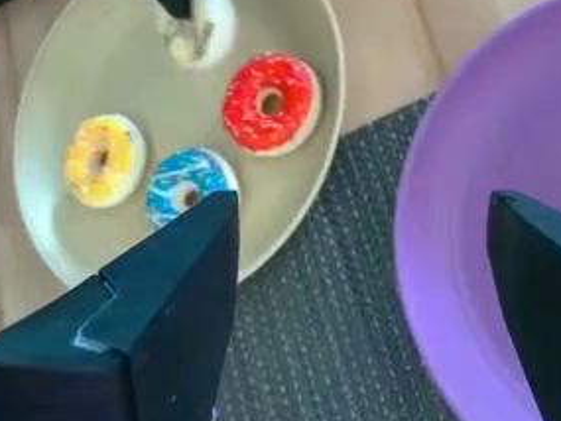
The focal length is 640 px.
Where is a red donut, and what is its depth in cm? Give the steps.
Position in the image: (272, 101)
Edge pixels: (271, 52), (271, 154)
Apparent span = 154 - 52 = 102 px
Physical span ≈ 4.9 cm
Depth = focal length × physical span / apparent span = 640 × 4.9 / 102 = 30.7 cm
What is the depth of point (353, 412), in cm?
26.9
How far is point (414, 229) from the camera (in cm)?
25.6
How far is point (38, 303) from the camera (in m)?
0.352
